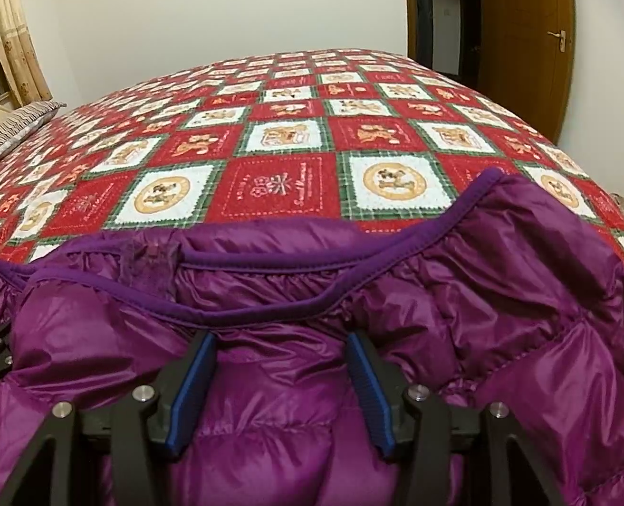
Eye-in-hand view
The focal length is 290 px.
Need depth of the point at (183, 55) from the camera. Tell me briefly.
=> About 1.433 metres from the camera.
How much distance lies between the point at (440, 207) and the point at (183, 55), point to point? Tell me briefly.
=> 1.978 metres or so.
Checking: how far is the point at (422, 373) from the point at (233, 159)? Answer in a sentence.
=> It comes to 0.232 metres.
Of the point at (233, 159) and the point at (440, 207), which has the smaller depth? Answer in a sentence.
=> The point at (440, 207) sits closer.
